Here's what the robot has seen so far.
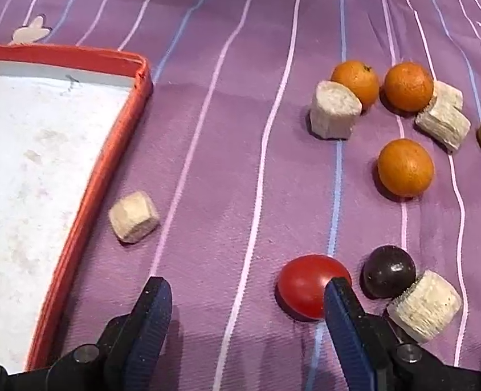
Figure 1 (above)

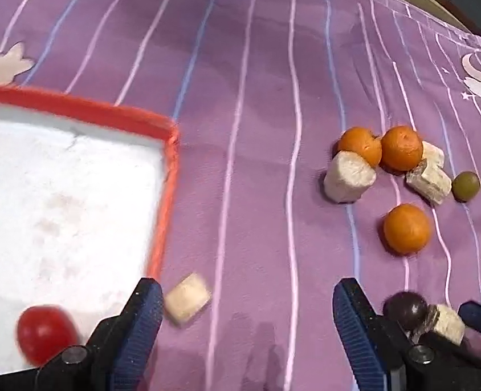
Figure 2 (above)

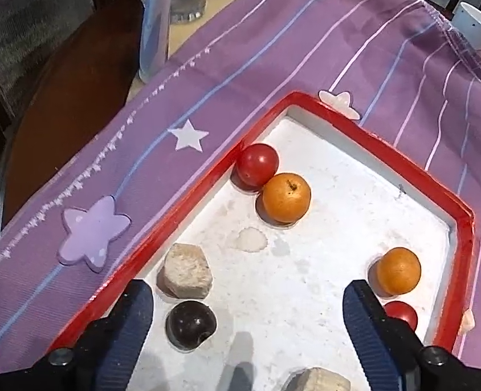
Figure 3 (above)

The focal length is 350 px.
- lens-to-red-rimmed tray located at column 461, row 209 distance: 262 mm.
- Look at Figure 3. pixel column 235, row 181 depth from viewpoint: 260 mm.
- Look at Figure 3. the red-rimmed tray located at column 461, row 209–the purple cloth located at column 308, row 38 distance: 241 mm.
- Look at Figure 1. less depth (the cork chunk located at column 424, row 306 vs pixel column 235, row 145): The cork chunk located at column 424, row 306.
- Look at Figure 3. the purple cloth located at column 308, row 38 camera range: 355 mm.
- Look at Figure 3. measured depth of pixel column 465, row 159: 338 mm.
